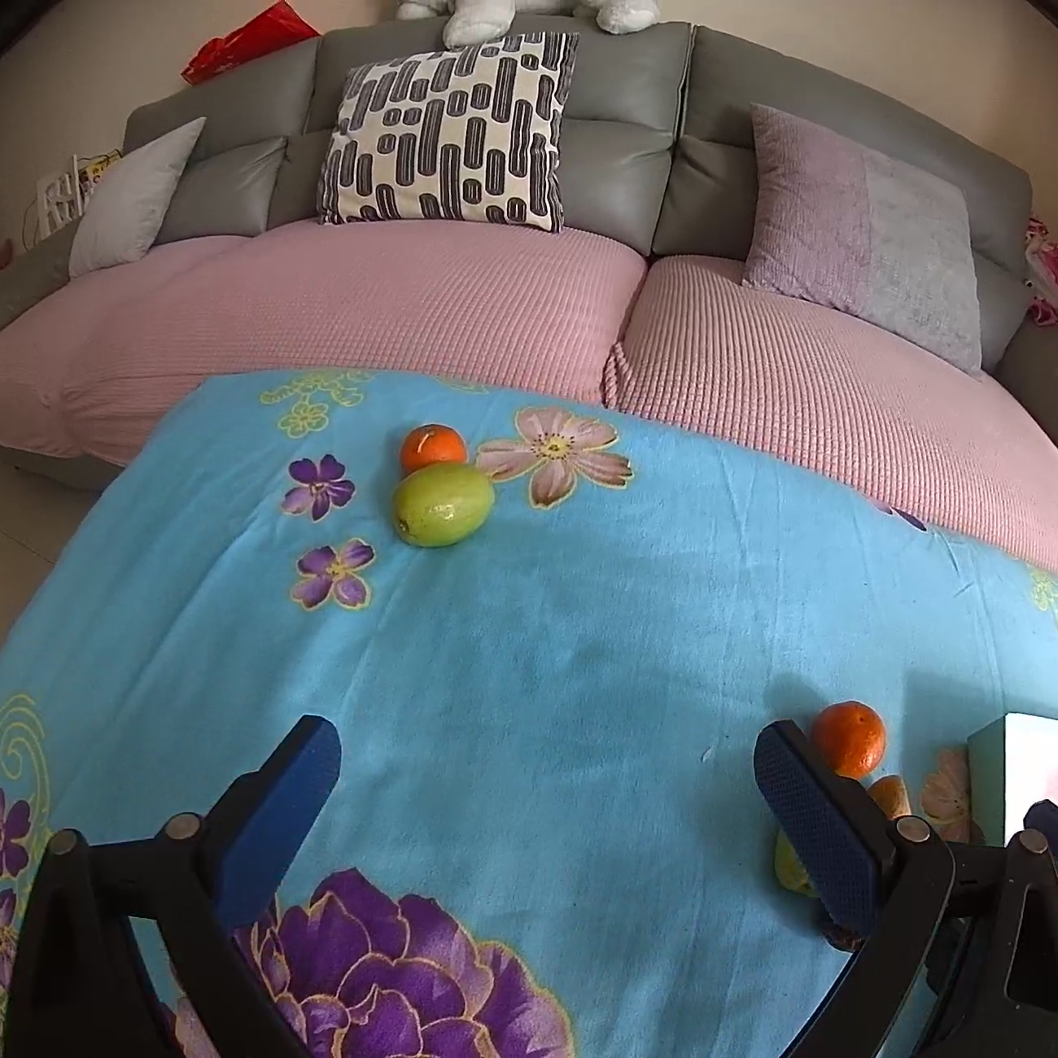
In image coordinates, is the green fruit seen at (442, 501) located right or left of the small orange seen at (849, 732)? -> Left
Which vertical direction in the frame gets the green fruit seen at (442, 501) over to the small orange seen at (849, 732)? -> Down
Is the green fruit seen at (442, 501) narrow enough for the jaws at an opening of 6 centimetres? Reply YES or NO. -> YES
